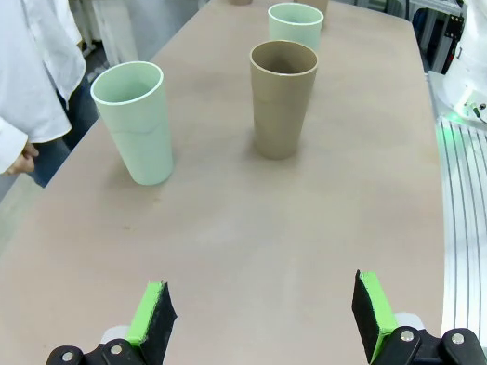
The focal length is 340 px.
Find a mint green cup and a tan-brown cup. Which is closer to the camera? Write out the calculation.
Mint green cup: at (148, 127), depth ~ 39.4 cm
Tan-brown cup: at (282, 121), depth ~ 44.0 cm
Compare the depths: 39.4 < 44.0
Closer to the camera: mint green cup
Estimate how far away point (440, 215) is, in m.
0.435
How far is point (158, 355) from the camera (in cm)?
10.9
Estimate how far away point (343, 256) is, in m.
0.406
